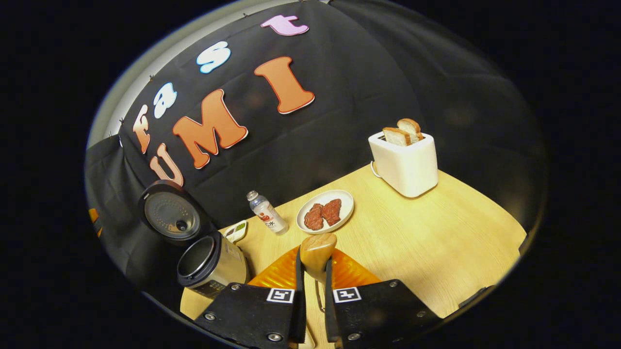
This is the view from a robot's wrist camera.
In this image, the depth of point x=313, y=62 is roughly 48.2 cm.
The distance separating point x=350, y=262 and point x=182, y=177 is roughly 95.9 cm.
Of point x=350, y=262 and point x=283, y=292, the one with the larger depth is point x=350, y=262.
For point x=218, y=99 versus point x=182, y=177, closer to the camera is point x=218, y=99.
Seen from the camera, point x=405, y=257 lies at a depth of 22.2 cm.
